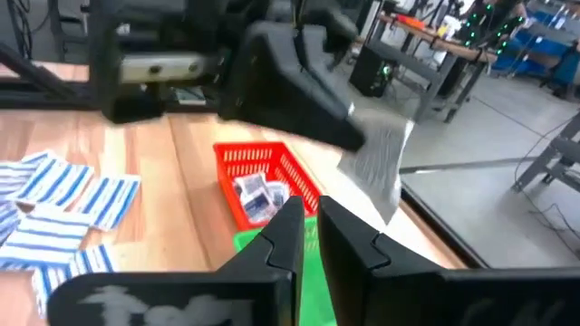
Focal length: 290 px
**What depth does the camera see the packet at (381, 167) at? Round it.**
Roughly 14 centimetres

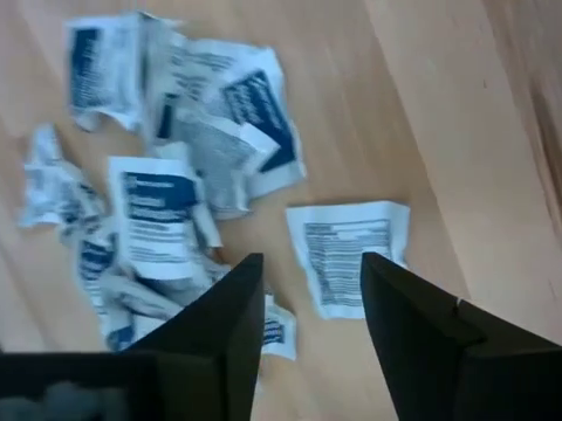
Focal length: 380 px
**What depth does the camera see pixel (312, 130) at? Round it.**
Roughly 14 centimetres

